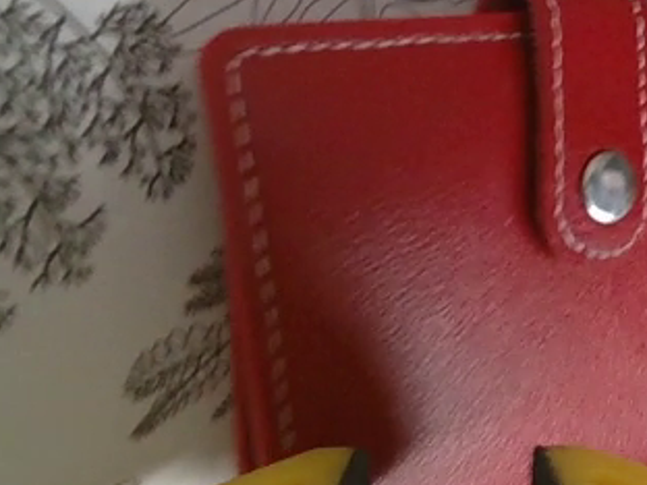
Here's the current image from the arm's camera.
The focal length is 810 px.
How far apart are the surface at column 511, row 430 and the silver stud @ column 608, row 185 in real space, point to point? -> ~3.6 cm
please estimate depth for the silver stud @ column 608, row 185 -> ~10.6 cm
Measure the straight-line distance from the surface at column 378, row 243 to the card holder @ column 451, row 291. -> ~1.2 cm
